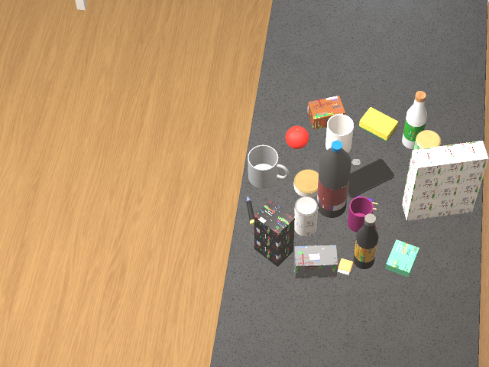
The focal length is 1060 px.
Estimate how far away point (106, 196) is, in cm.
416.5
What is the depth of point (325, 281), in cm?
301.2
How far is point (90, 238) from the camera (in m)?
4.063
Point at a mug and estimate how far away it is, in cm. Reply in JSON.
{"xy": [264, 167], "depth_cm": 322.3}
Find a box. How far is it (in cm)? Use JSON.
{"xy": [273, 233], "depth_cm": 290.0}
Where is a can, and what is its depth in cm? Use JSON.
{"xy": [306, 215], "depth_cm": 299.2}
